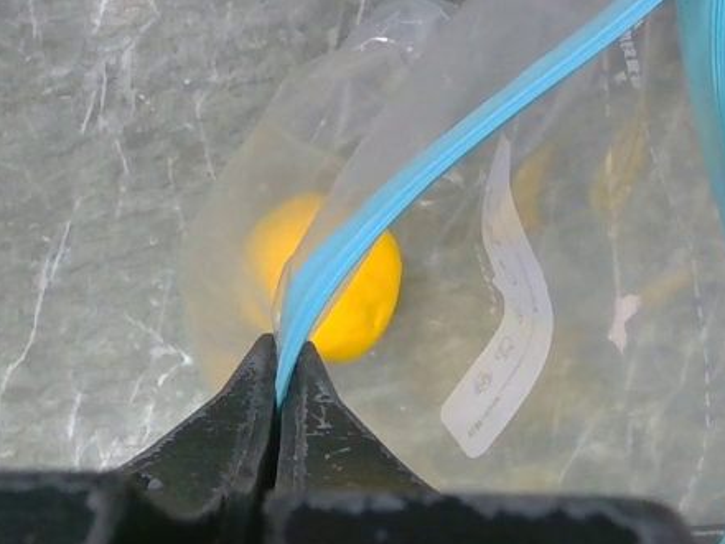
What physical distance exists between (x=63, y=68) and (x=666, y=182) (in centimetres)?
34.0

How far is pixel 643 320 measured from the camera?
40.5cm

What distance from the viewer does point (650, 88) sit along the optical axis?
396 mm

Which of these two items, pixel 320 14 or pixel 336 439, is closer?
pixel 336 439

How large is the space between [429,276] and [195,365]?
0.141 m

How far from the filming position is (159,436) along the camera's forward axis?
1.314ft

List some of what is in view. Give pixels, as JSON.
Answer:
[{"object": "teal-blue zipper", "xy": [509, 103]}]

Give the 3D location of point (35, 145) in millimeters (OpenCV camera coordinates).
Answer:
(-184, -71, 387)

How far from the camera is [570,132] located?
1.300 ft

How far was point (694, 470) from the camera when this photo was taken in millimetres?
412

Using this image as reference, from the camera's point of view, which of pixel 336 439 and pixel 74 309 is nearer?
pixel 336 439

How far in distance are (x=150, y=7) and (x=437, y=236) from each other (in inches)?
7.99

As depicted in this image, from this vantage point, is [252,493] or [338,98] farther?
[338,98]

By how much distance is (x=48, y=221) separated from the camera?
39.0 centimetres

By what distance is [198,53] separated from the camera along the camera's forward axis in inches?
15.23

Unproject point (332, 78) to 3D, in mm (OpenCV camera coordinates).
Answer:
(-17, -106, 389)

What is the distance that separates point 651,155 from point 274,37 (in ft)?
0.712

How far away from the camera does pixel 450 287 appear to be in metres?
0.400
